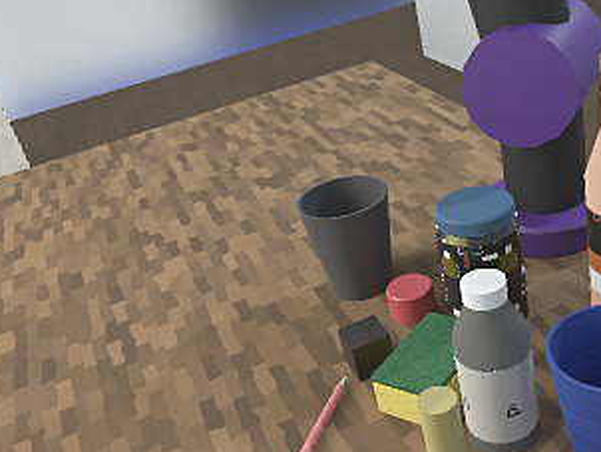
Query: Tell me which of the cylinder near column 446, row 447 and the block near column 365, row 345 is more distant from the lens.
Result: the block
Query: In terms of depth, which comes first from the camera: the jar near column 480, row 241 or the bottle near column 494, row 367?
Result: the bottle
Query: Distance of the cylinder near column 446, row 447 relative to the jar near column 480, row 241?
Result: 0.186 m
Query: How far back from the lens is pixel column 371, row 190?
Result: 0.748 m
